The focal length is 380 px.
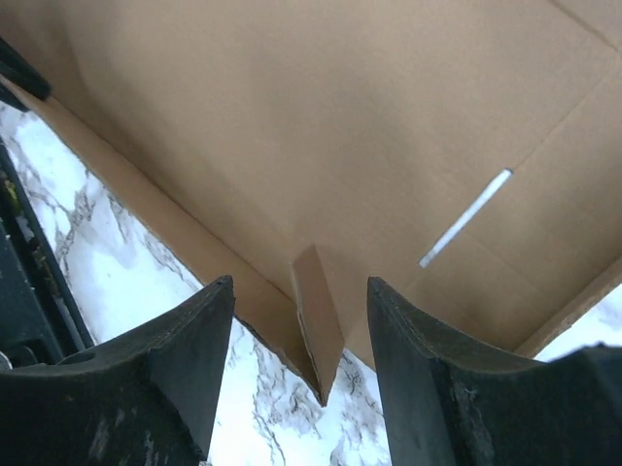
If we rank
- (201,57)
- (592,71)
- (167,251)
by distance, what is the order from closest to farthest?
(592,71) → (201,57) → (167,251)

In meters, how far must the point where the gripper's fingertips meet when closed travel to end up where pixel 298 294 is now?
0.02

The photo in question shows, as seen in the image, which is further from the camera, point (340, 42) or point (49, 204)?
point (49, 204)

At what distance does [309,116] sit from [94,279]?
0.17m

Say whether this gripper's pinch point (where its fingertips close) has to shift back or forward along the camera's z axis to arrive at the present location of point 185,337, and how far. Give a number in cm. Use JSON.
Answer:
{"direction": "back", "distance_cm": 5.6}

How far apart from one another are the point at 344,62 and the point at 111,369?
163mm

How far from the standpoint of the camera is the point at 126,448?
0.07m

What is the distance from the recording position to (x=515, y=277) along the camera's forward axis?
180 millimetres

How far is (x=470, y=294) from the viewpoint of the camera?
18.6cm

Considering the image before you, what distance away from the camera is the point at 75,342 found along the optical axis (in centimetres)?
26.1

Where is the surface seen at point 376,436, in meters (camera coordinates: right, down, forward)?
(0.035, 0.113, 0.214)

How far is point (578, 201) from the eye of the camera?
0.17m

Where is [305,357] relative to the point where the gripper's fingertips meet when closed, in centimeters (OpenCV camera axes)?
(0.2, 3.3, 1.4)

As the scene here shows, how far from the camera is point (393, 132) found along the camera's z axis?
0.589ft

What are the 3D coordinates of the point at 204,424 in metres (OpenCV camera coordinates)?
(-0.031, 0.054, 0.108)

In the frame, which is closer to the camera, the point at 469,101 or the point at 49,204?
the point at 469,101

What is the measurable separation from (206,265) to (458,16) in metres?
0.16

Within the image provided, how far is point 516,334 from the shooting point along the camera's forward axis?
184 millimetres

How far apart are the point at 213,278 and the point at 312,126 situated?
0.285ft

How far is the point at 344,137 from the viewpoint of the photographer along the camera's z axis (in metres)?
0.18

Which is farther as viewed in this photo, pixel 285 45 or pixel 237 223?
pixel 237 223

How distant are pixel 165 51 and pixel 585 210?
0.22 m

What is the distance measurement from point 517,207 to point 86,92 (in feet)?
0.77

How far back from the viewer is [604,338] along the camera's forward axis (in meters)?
0.18

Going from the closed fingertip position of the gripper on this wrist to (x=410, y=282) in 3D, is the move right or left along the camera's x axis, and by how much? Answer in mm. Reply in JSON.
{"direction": "right", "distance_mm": 54}

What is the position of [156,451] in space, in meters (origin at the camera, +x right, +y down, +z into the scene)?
(-0.032, 0.045, 0.078)

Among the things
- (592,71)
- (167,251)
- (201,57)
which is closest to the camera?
(592,71)
